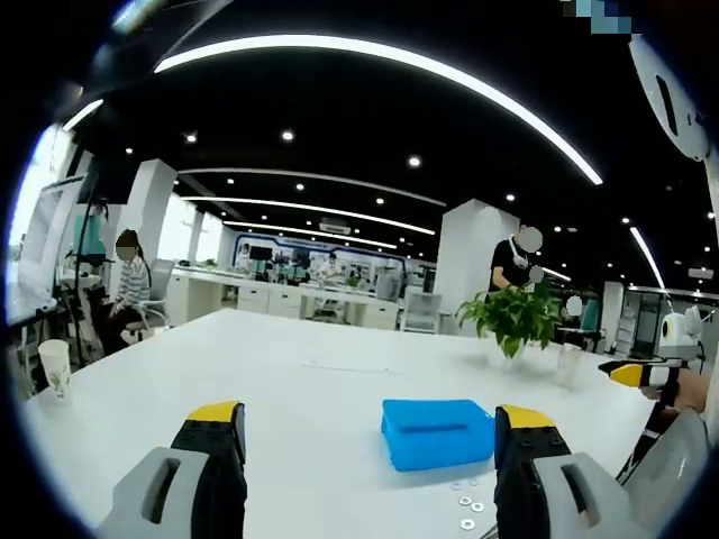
farthest of the blue rectangular plastic container at column 436, row 432 and the white worktop at column 303, row 387 ... the white worktop
the blue rectangular plastic container at column 436, row 432–the white worktop at column 303, row 387 distance ... 27 cm
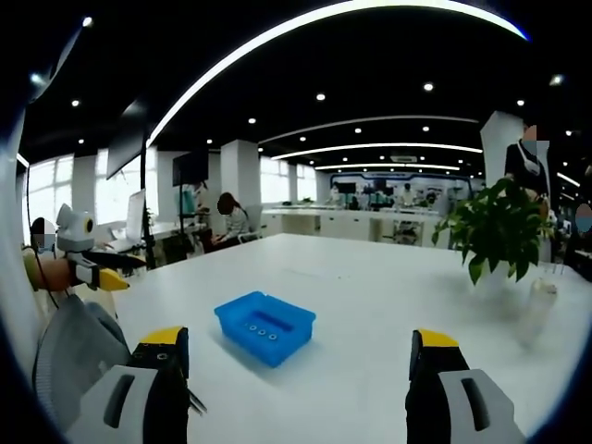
farthest of the container at column 265, row 326 and the spot at column 341, row 161 ... the spot at column 341, row 161
the container at column 265, row 326–the spot at column 314, row 245 distance ... 71 cm
